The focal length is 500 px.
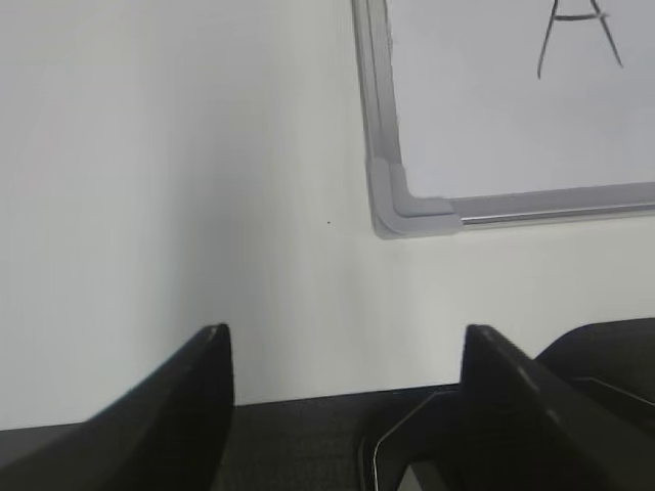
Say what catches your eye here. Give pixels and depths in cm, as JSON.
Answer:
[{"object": "table", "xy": [175, 174], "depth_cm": 30.2}]

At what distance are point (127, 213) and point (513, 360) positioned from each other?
0.839 feet

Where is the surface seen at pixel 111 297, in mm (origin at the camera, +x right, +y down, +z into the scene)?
(-124, 39, 289)

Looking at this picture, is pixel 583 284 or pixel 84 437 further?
pixel 583 284

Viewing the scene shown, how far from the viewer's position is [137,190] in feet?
0.99

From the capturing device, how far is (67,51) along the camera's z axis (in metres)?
0.32

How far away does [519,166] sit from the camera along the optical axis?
0.965ft

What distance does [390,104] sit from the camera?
0.30m

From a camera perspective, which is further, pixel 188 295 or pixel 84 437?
pixel 188 295

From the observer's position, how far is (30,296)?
0.29 m

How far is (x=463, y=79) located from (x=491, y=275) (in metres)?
0.12

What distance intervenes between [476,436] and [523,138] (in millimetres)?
229

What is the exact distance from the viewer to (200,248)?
0.964 feet

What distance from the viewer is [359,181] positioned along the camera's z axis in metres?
0.30

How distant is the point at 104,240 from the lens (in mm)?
295

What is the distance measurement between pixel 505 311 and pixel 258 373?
0.14m

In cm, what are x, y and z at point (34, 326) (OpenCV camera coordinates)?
(-16.5, 5.5, 28.7)
